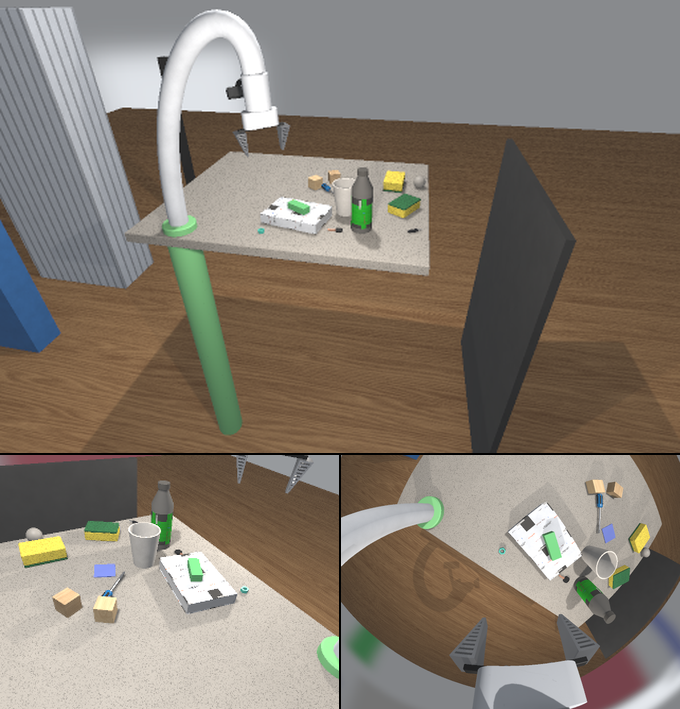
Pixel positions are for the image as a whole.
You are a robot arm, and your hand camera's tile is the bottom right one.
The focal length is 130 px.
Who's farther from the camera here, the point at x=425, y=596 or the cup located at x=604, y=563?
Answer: The point at x=425, y=596, I'd say.
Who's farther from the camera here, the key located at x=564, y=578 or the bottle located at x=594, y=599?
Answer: The key, I'd say.
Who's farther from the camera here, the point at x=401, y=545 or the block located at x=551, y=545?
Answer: The point at x=401, y=545, I'd say.
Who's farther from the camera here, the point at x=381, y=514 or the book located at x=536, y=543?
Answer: The book located at x=536, y=543, I'd say.
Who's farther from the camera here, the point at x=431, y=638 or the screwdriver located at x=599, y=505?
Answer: The point at x=431, y=638, I'd say.
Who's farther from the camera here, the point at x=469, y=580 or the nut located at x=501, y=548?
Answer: The point at x=469, y=580, I'd say.
